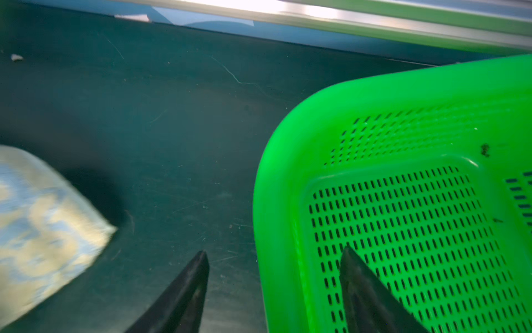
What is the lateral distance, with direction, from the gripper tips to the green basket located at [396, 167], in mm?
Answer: Right by 131 mm
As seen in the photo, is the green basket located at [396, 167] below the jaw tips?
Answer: No
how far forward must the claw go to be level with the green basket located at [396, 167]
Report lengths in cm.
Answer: 9.7 cm
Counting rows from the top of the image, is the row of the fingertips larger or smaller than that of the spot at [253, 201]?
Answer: Larger
